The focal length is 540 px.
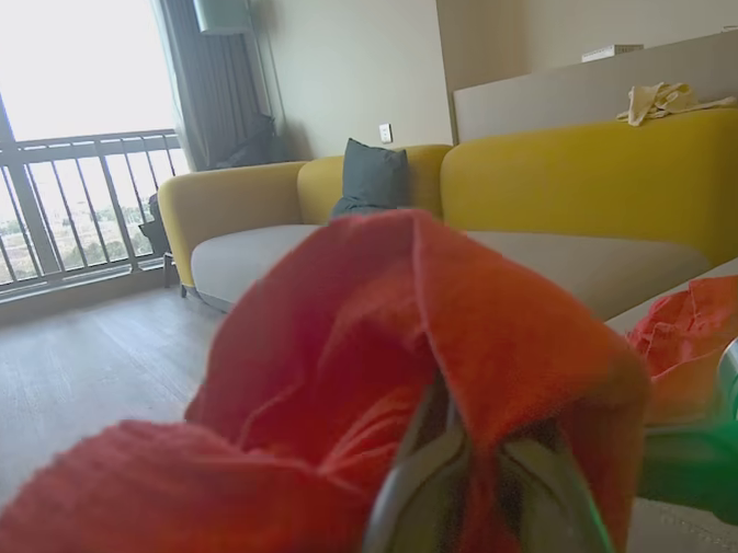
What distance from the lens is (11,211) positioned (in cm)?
339.5

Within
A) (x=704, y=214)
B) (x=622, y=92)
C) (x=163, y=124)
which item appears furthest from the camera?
(x=163, y=124)

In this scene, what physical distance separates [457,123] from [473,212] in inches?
21.73

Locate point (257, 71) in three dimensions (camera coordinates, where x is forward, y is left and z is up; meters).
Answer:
(3.637, 0.665, 1.264)

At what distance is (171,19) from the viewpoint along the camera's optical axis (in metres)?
3.480

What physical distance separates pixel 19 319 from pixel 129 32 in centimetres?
173.5

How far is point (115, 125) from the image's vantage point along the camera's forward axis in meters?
3.569

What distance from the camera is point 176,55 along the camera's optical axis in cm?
350.3

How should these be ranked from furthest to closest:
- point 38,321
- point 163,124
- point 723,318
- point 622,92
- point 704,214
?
point 163,124 → point 38,321 → point 622,92 → point 704,214 → point 723,318

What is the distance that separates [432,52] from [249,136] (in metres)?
1.667

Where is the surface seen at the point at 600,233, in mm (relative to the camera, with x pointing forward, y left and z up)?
(1420, -637, 124)

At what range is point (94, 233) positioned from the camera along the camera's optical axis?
3582mm

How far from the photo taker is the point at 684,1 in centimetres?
162.5

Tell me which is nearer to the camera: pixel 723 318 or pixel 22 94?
pixel 723 318

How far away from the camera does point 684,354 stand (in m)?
0.440

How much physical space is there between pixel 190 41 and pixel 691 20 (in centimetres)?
285.4

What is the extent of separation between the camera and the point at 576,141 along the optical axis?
57.98 inches

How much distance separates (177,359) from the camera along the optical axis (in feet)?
7.021

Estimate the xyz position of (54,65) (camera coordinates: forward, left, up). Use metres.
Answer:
(3.415, 1.684, 1.152)

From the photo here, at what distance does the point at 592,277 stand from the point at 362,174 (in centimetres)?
131.5

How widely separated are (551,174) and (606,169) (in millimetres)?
196

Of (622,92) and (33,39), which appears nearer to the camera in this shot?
(622,92)

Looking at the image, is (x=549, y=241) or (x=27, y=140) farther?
(x=27, y=140)
